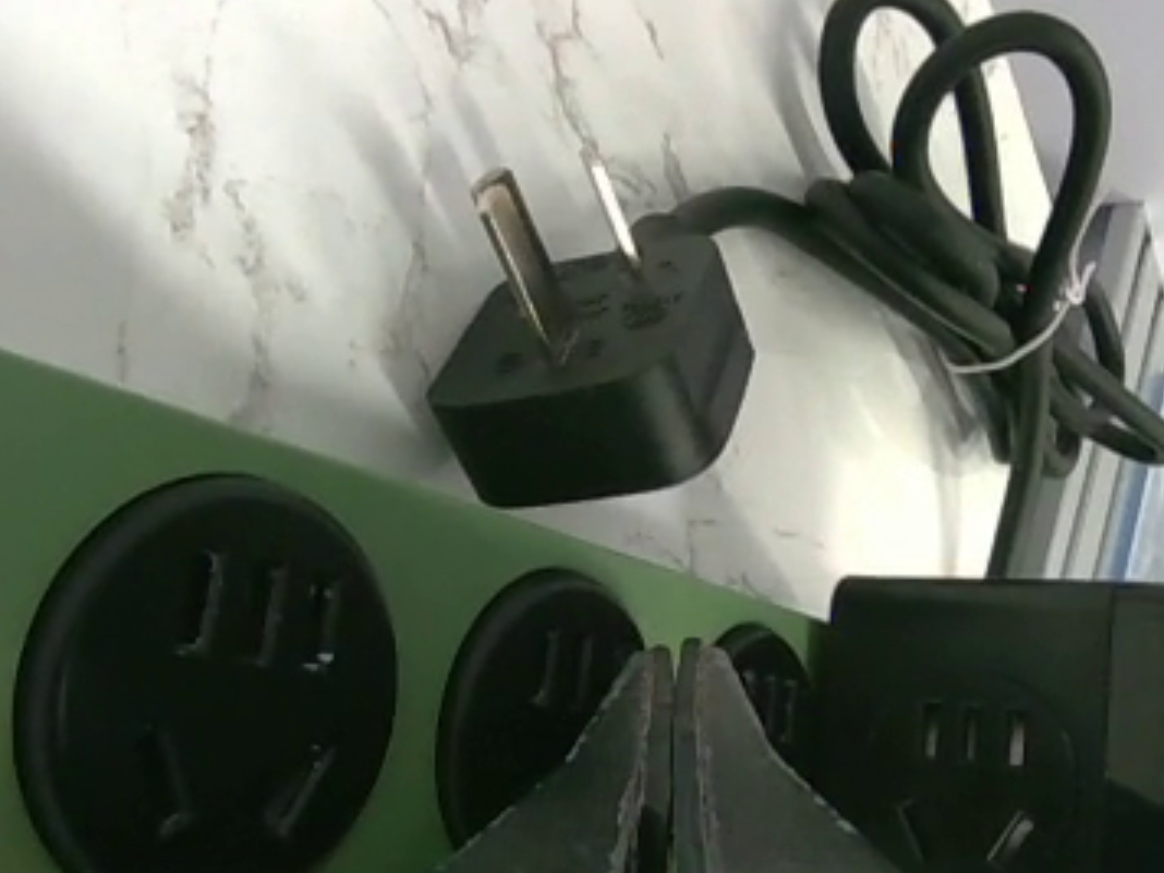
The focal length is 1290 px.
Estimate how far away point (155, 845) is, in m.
0.100
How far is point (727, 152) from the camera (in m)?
0.226
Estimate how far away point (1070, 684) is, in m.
0.175
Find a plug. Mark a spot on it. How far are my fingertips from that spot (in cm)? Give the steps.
Where the fingertips would meet: at (671, 672), depth ≈ 14.9 cm
Plug: at (590, 384), depth ≈ 15.0 cm
Ahead = object depth − fingertip depth = 15.0 − 14.9 = 0.1 cm
Right of the fingertips ≈ -0.9 cm
Down from the fingertips ≈ -3.3 cm
Distance = √(ahead² + right² + down²) = √(0.1² + (-0.9)² + (-3.3)²) = 3.4 cm
